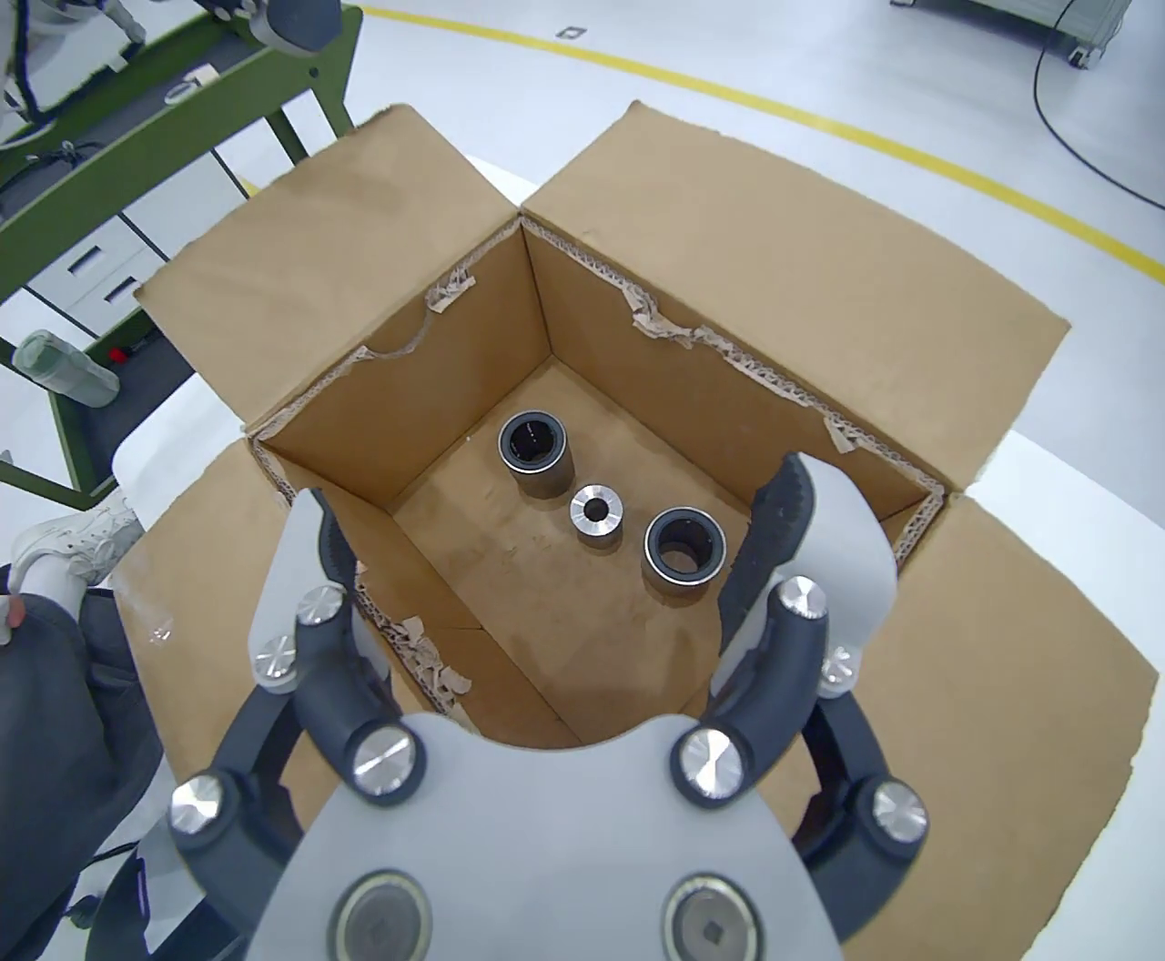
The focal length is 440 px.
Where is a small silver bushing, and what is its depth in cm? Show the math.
Position in the image: (531, 441)
Edges: (504, 462), (569, 447)
Span in the image = sqrt((569 - 504)^2 + (462 - 447)^2) = 67 px
True span: about 4.7 cm
Distance = focal length * true span / span in the image = 440 * 4.7 / 67 = 30.9 cm
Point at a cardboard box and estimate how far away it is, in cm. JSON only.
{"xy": [710, 311], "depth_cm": 23.3}
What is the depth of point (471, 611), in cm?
34.3
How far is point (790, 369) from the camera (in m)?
0.214
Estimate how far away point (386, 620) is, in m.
0.208
